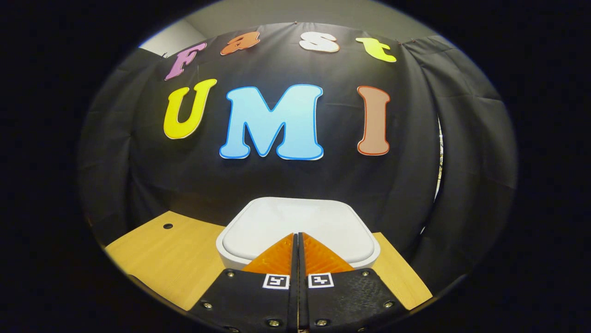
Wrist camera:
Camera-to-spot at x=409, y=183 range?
0.508 meters

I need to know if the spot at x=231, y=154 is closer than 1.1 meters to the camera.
yes

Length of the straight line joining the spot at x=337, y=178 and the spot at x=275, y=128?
0.286 meters

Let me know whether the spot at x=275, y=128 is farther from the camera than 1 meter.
no

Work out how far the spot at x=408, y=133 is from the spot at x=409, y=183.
0.251 meters

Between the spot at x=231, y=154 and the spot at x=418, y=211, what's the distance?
0.857 meters

